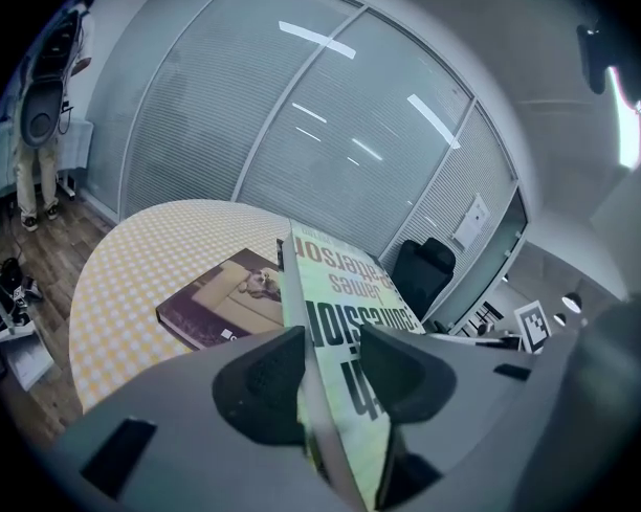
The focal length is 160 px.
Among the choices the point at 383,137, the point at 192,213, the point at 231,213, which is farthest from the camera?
the point at 383,137

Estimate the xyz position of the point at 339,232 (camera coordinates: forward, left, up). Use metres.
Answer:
(1.050, -0.130, 0.155)

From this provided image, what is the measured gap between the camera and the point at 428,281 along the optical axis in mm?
1046

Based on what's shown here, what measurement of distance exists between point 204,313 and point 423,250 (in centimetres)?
121.2

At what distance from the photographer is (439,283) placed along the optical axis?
1040 millimetres

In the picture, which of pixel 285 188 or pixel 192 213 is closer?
pixel 192 213

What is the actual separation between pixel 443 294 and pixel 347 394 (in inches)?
76.37

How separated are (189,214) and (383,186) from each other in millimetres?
1020

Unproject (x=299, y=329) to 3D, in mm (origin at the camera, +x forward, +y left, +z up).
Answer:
(93, 13, -45)

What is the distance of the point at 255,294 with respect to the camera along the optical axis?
0.861 feet

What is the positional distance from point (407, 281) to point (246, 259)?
3.634 ft

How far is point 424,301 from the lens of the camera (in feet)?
3.520

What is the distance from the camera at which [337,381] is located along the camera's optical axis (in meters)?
0.082

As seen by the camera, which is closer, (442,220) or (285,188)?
(285,188)

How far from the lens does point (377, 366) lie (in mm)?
75

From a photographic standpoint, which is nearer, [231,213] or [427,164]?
[231,213]

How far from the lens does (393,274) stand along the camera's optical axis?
111.1 centimetres

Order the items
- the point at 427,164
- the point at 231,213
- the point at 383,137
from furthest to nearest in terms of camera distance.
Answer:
the point at 427,164 → the point at 383,137 → the point at 231,213

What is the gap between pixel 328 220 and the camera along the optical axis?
100.5 centimetres

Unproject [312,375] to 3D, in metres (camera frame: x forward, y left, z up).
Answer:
(0.085, 0.006, -0.074)

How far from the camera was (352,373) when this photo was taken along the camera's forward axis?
3.56 inches

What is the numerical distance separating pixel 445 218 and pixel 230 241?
143.0 centimetres

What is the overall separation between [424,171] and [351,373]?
1.247m
